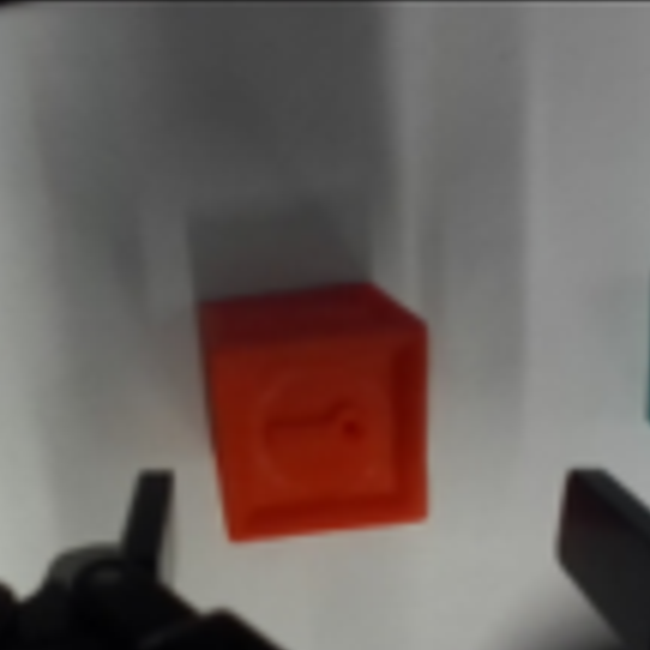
Q: Depth of the spot at pixel [237, 586] minus depth of the spot at pixel [129, 598], in millimetres? Return JSON.
A: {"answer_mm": 152}
Q: Now determine: the spot at pixel [592, 39] or the spot at pixel [63, 628], which is farther from the camera? Return JSON.
A: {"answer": "spot at pixel [592, 39]"}
Q: Can you estimate how far the spot at pixel [51, 69] is from the spot at pixel [129, 598], in millimetres? Return JSON.
A: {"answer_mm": 162}
